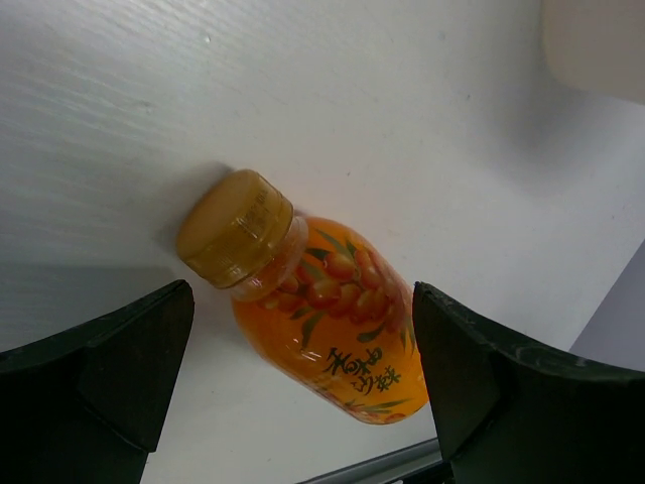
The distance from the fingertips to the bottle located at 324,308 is 2.0 centimetres.
